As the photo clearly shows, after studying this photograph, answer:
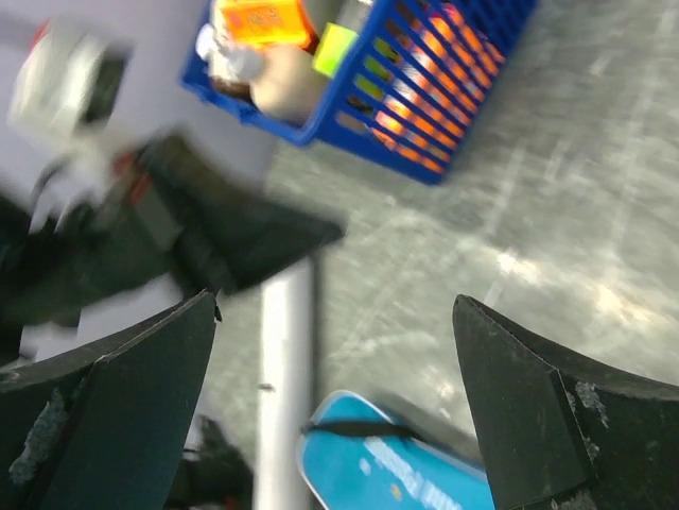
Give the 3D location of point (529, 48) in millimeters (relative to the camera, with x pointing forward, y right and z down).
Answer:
(438, 194, -217)

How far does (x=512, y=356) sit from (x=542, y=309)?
303 mm

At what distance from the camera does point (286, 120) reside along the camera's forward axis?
45.5cm

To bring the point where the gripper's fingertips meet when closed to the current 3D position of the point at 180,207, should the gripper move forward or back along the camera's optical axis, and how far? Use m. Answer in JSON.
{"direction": "forward", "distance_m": 0.078}

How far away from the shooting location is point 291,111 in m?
0.44

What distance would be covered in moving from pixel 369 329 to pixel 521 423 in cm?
41.6

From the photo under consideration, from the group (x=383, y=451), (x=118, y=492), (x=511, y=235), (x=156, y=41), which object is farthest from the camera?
(x=156, y=41)

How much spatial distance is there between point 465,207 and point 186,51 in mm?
516

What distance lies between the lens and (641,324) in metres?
0.31

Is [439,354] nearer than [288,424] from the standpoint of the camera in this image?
Yes

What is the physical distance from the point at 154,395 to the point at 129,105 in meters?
0.66

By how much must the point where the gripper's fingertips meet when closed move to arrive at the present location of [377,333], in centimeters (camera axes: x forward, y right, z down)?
(34.4, 4.0, 7.6)

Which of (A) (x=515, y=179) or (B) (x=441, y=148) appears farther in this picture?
(B) (x=441, y=148)

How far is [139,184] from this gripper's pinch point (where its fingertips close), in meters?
0.13

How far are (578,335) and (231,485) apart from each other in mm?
516

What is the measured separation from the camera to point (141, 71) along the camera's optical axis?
24.91 inches

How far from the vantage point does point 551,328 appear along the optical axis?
0.36 metres

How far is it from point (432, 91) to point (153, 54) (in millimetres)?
472

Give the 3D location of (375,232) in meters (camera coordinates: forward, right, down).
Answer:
(0.536, 0.035, -0.027)

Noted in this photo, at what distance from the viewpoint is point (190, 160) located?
0.24 m

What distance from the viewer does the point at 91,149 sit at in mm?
202

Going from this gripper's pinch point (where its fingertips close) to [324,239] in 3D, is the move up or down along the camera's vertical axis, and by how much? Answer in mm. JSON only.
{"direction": "up", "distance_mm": 27}

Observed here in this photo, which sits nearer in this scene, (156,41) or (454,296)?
(454,296)

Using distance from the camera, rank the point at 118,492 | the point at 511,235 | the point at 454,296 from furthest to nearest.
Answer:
the point at 454,296 > the point at 511,235 > the point at 118,492

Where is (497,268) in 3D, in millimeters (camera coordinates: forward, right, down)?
(405, 146, 15)

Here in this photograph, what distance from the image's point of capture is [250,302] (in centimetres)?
70.5

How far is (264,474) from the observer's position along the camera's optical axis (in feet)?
1.58
